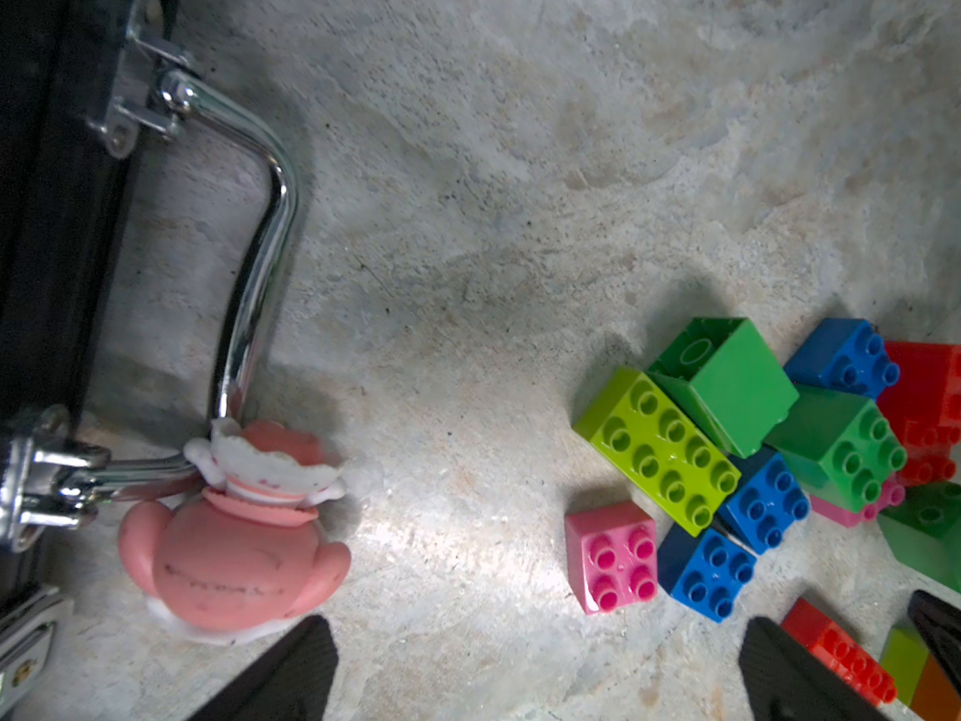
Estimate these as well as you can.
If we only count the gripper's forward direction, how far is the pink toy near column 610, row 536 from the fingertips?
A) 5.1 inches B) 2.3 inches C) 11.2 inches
B) 2.3 inches
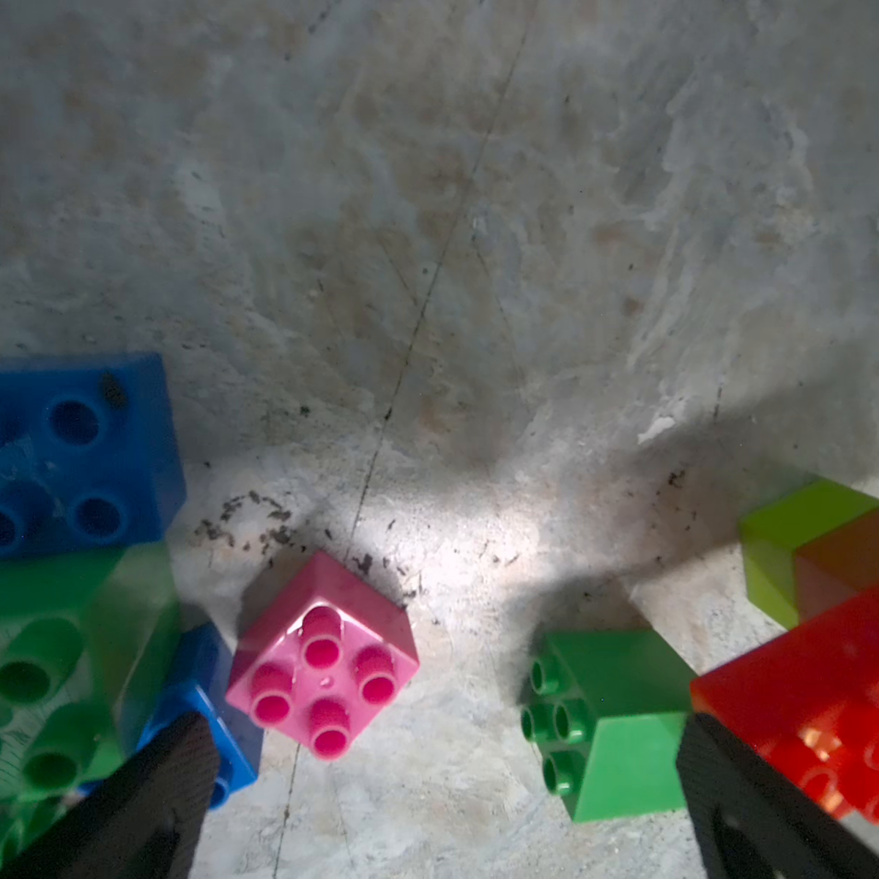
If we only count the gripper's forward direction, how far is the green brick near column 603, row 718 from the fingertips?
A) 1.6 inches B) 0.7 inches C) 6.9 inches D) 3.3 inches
B) 0.7 inches
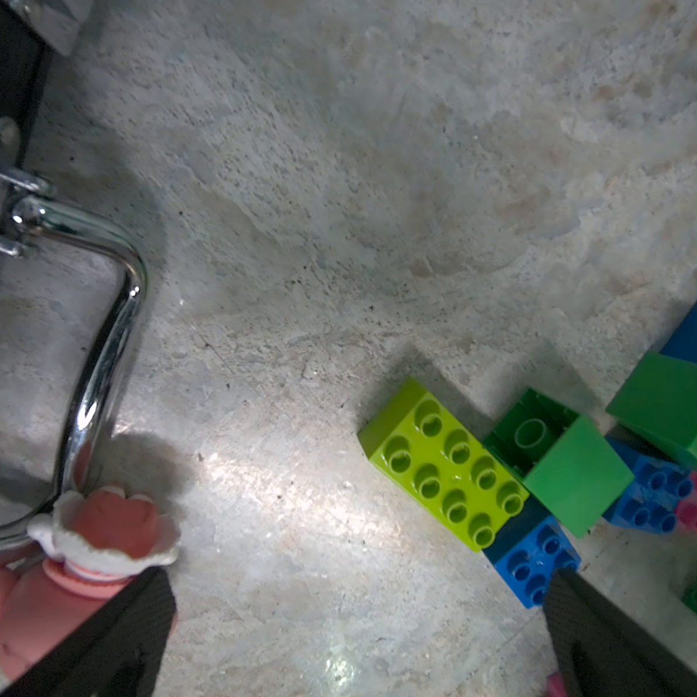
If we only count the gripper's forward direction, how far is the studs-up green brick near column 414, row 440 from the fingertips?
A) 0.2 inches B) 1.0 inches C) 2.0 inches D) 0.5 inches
C) 2.0 inches
